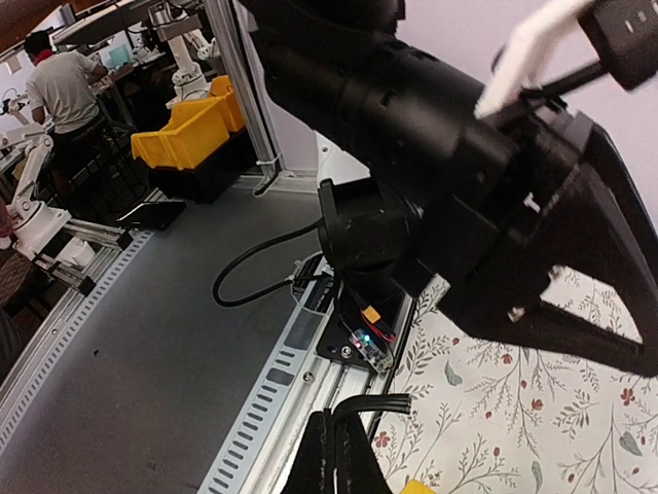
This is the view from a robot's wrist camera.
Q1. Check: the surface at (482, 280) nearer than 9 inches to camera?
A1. Yes.

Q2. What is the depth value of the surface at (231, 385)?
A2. 13.6 inches.

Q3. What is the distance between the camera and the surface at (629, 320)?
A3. 11.4 inches.

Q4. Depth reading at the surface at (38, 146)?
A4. 24.4 inches.

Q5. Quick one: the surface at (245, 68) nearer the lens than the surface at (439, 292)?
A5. No.

